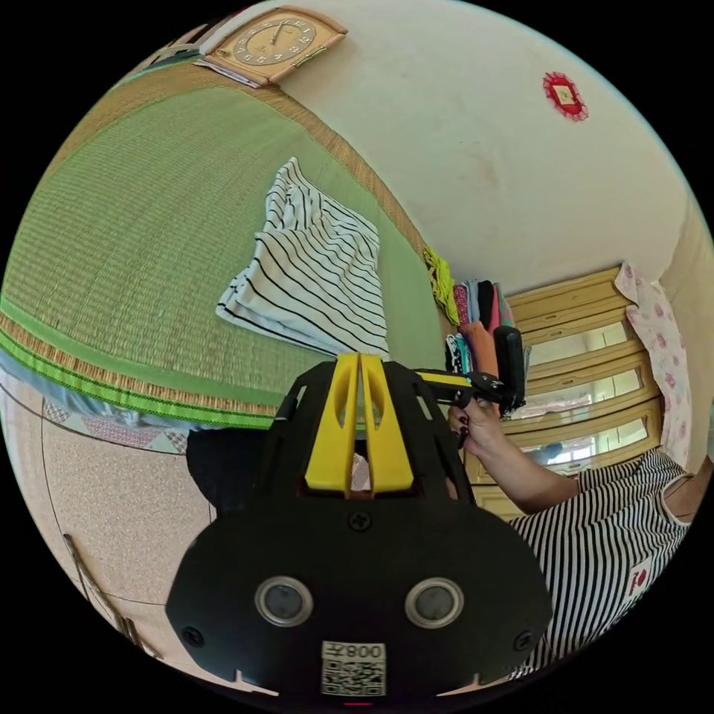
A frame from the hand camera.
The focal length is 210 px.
[request] Estimate depth: the spot at (x=533, y=320). Answer in cm. Leave out the unit.
[reply] 166.0
[request] How far away from the viewer does the spot at (x=418, y=275) sit? Answer in cm. Leave out the unit.
[reply] 102.3
[request] Estimate the distance that separates the spot at (x=343, y=203) and the spot at (x=416, y=262). Answer in cm. Leave out the unit.
[reply] 58.4
[request] Compute the depth of the spot at (x=343, y=203) in camera coordinates. Answer in cm. Leave out the unit.
[reply] 59.0
[request] The spot at (x=512, y=305): more than 100 centimetres from the lens or not?
[reply] yep
[request] need distance the spot at (x=533, y=320) to the spot at (x=239, y=266)
Answer in cm. Leave out the unit.
[reply] 238.7
[request] What depth does the camera see the spot at (x=227, y=412) at? Answer in cm. Leave out the unit.
[reply] 23.8
